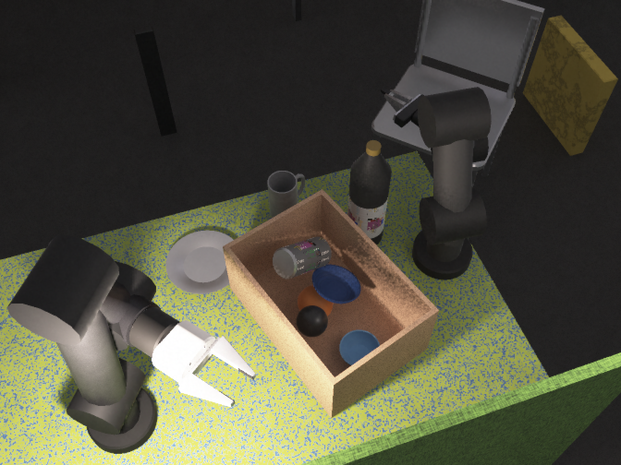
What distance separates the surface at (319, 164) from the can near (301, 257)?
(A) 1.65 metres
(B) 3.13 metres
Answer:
(A) 1.65 metres
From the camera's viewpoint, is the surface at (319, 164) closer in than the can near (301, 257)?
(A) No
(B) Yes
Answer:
(A) No
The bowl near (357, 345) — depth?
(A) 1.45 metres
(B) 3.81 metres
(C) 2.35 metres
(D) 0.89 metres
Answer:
(A) 1.45 metres
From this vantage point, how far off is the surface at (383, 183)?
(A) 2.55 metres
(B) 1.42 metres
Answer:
(B) 1.42 metres
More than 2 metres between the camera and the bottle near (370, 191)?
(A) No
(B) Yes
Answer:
(A) No
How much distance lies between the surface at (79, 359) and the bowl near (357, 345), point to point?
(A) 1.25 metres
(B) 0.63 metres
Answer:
(B) 0.63 metres
